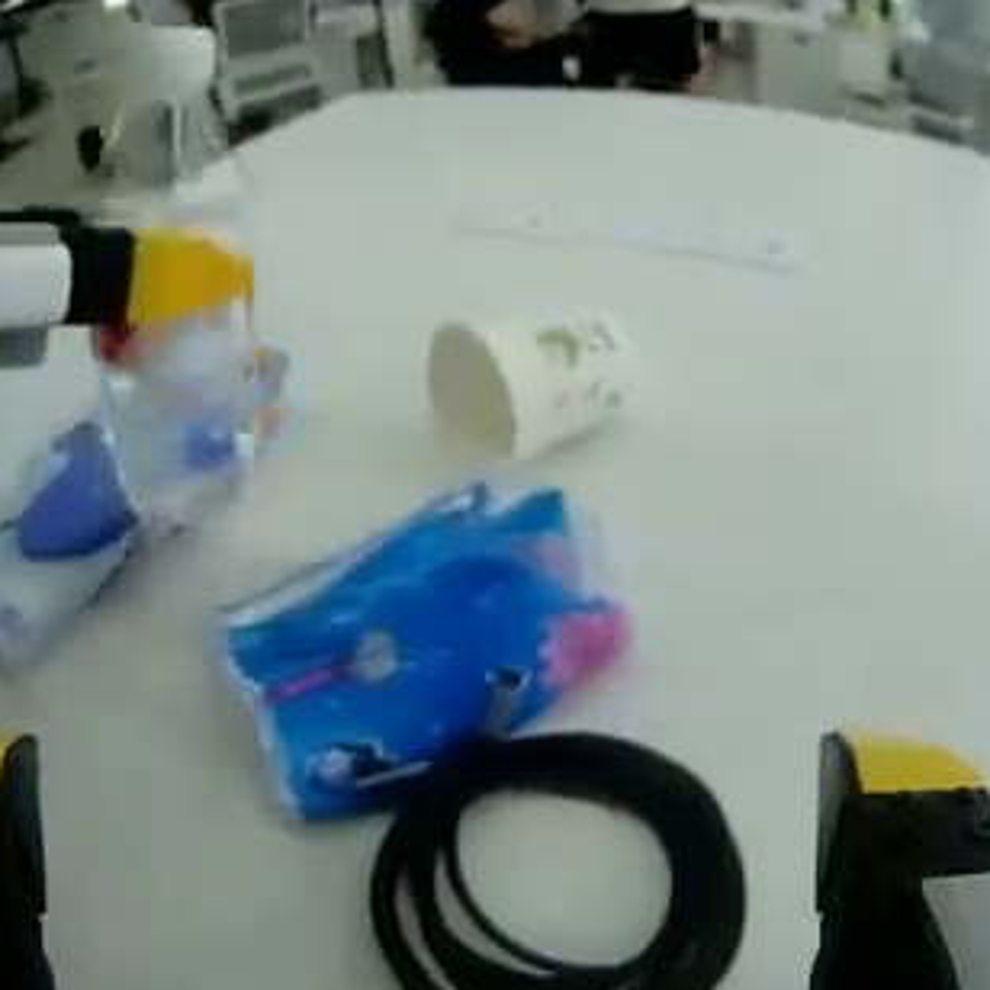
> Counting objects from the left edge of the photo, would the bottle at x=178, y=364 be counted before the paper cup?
yes
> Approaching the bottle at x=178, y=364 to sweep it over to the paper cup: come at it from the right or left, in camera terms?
left
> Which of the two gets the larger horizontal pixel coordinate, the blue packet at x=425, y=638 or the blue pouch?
the blue packet
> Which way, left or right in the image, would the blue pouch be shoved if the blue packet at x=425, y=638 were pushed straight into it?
left
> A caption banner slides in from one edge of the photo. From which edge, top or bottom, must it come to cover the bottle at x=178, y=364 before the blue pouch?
top
